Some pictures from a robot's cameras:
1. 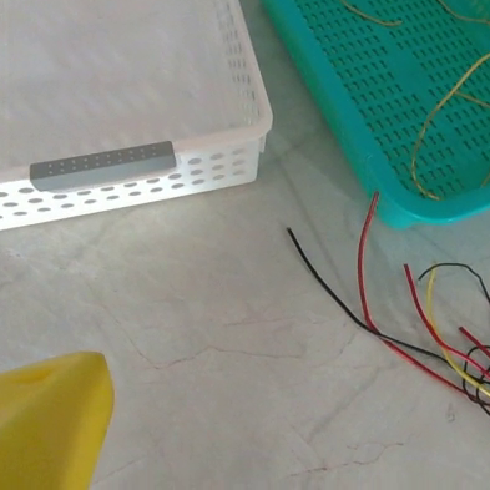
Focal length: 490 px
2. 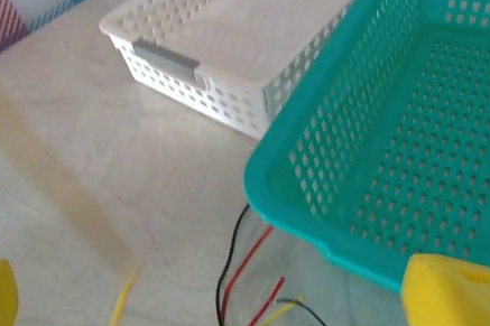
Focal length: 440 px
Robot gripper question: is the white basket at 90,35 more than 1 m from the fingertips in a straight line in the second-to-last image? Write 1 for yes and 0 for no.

0

